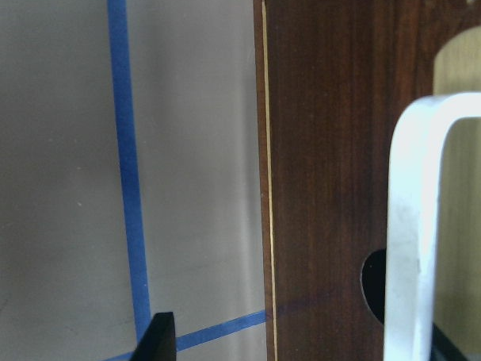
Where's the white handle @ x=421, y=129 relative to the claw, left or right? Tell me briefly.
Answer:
Going by the photo, right.
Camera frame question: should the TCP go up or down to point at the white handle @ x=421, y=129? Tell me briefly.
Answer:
Should be up.
